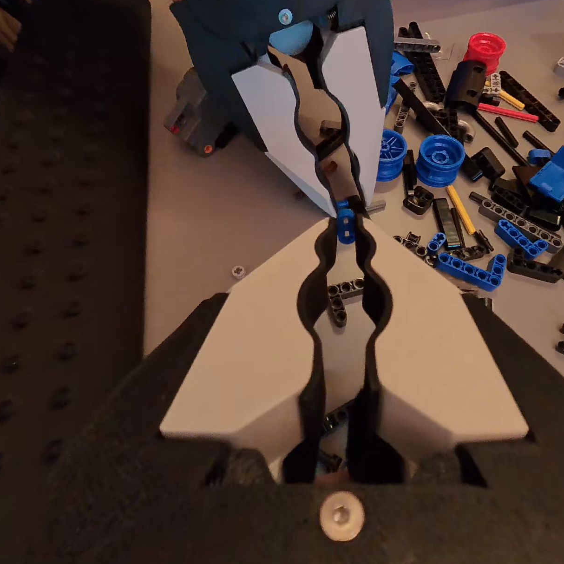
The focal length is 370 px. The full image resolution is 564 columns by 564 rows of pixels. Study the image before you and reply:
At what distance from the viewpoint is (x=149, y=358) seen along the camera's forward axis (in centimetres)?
8.4

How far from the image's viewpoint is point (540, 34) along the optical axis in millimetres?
303

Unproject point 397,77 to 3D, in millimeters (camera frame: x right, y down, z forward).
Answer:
(101, -176, 297)

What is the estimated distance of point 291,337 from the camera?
8.3 cm

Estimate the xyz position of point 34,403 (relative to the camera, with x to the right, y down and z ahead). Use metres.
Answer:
(-0.106, 0.052, 0.193)

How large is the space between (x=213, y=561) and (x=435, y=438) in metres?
0.038

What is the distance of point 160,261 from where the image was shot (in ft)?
0.793

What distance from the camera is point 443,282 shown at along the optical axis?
0.304ft

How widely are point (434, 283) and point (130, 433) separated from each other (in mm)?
73

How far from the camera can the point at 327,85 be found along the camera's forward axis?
0.585ft

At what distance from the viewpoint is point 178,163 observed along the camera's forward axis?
0.276 m

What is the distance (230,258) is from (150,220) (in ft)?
0.199

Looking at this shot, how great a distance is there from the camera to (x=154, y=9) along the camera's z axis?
0.366 m

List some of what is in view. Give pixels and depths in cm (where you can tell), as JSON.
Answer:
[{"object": "black perforated board", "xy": [21, 245], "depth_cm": 23.3}, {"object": "grey table", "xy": [209, 245], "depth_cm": 24.3}, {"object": "small blue connector", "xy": [345, 227]}]
